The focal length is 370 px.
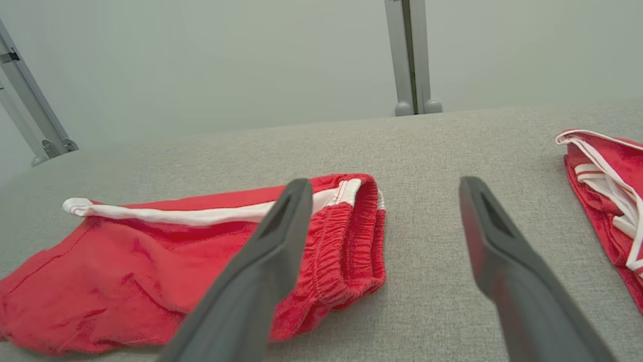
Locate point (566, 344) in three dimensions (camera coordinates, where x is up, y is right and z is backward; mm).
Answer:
(-28, 41, -59)

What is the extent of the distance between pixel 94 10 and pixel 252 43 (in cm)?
39.3

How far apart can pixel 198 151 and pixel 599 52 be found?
2.565 feet

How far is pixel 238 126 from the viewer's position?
1011 mm

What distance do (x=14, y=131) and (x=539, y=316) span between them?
1.23 m

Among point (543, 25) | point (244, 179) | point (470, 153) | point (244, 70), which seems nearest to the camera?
point (470, 153)

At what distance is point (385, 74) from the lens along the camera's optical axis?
836mm

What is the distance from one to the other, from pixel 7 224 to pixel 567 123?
661 mm

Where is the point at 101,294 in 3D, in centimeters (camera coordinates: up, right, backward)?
(-7.9, -15.3, -28.1)

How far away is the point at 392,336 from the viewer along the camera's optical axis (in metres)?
0.23

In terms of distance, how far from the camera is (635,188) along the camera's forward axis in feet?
0.80

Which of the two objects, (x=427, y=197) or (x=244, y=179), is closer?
(x=427, y=197)

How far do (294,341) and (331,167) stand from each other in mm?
199

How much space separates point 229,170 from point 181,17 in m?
0.60

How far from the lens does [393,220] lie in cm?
30.8

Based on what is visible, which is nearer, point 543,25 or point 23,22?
point 543,25

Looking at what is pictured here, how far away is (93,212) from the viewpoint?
38.3cm

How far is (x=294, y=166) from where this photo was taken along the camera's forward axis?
423 mm

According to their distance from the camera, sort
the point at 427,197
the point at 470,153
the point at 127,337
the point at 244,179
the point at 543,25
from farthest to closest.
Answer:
the point at 543,25, the point at 244,179, the point at 470,153, the point at 427,197, the point at 127,337

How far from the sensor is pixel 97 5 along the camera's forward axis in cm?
91.0

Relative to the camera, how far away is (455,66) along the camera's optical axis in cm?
77.7

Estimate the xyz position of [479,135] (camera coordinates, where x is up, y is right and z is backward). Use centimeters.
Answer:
(5.1, 17.8, -39.9)

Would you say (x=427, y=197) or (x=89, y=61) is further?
(x=89, y=61)
